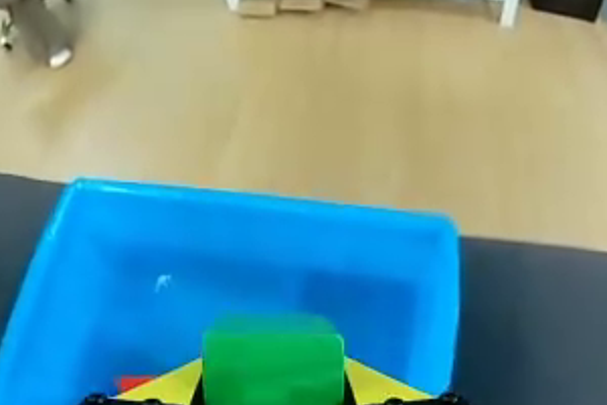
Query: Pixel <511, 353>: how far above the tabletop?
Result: 0.0 in
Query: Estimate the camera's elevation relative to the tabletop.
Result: 9.8 in
